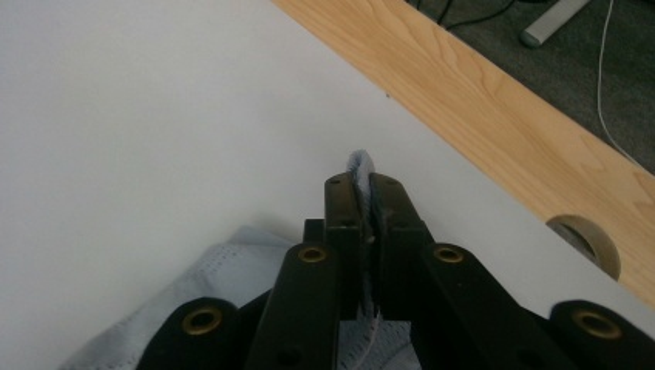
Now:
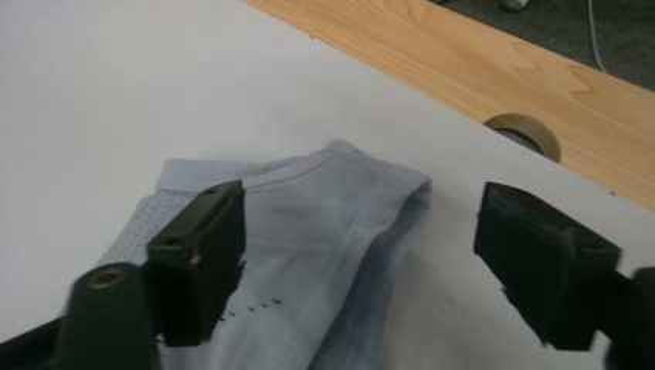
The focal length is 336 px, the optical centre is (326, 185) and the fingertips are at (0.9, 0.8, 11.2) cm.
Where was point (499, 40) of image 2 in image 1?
[569, 130]
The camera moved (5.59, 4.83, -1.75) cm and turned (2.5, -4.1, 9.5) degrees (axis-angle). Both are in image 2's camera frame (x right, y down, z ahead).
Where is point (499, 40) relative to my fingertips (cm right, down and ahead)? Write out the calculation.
Match in image 1: (569, 130)
Lens distortion: small
Corrected for the turn = (569, 130) rotated by (-2.5, 4.1, -9.5) degrees = (593, 99)
Disparity in x = 593 - 499 = 94 px
Pixels from centre = 593 - 326 = 267 px
Depth = (focal length · move right - pixels from centre · move ahead) / disparity = (336 · 5.59 - 267 · (-1.75)) / 94 = (1878.24 - (-467.25)) / 94 = 2345.49 / 94 = 25.0 cm
Right of the camera ≈ 13.0 cm
Down from the camera ≈ -10.9 cm
Offset = (right, down, depth) - fingertips = (13.0, -10.9, 25.0) - (0.9, 0.8, 11.2) = (12.1, -11.7, 13.8) cm
Between the fingers? no
